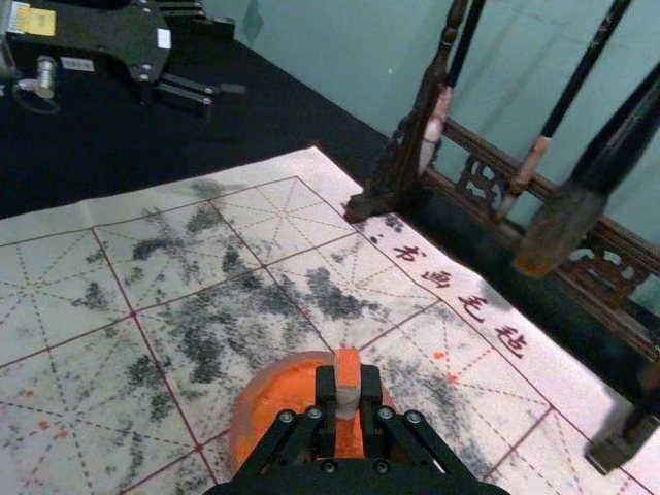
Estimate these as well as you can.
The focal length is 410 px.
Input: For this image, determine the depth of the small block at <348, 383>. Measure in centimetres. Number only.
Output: 15.4
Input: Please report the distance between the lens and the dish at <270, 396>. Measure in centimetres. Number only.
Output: 22.2
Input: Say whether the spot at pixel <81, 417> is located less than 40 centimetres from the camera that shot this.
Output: Yes
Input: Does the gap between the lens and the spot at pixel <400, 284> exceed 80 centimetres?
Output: No
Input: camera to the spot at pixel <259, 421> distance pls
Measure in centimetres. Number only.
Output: 21.1
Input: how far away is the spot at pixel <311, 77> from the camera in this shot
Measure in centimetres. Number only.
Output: 60.7
